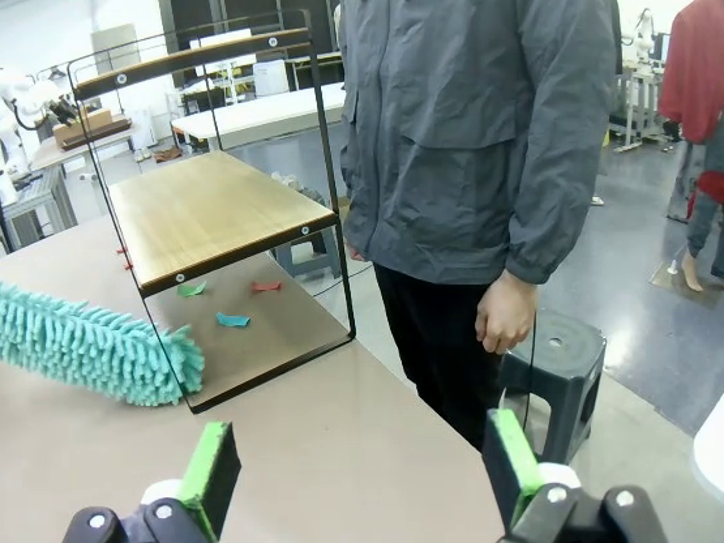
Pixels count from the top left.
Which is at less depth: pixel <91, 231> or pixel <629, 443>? pixel <91, 231>
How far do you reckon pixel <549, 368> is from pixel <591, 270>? 1128 mm
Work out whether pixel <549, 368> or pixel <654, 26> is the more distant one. pixel <654, 26>
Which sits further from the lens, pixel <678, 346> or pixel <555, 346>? pixel <678, 346>
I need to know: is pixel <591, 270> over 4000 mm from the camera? no
